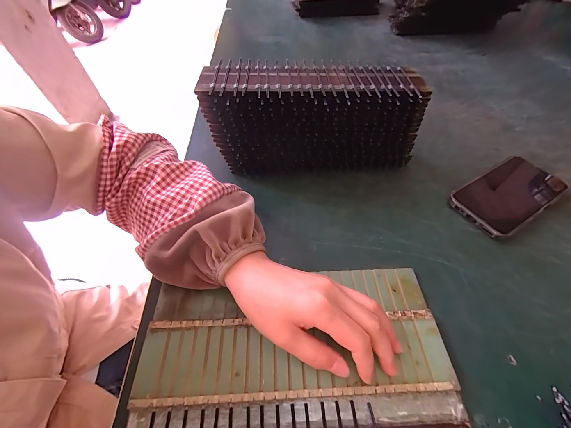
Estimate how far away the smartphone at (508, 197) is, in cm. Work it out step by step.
Edge pixels: (449, 202), (567, 184)
Physical size across the view ≈ 16.5 cm
Size in the image = √((567 − 449)² + (202 − 184)²) = 119 px
Focal length ≈ 240 px
Distance from the camera = focal length × physical size ÷ size in the image = 240 × 16.5 ÷ 119 = 33.3 cm
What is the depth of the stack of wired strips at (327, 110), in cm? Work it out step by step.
Edge pixels: (196, 95), (432, 95)
Physical size across the view ≈ 31.9 cm
Size in the image = 432 − 196 = 236 px
Distance from the camera = focal length × physical size ÷ size in the image = 240 × 31.9 ÷ 236 = 32.4 cm
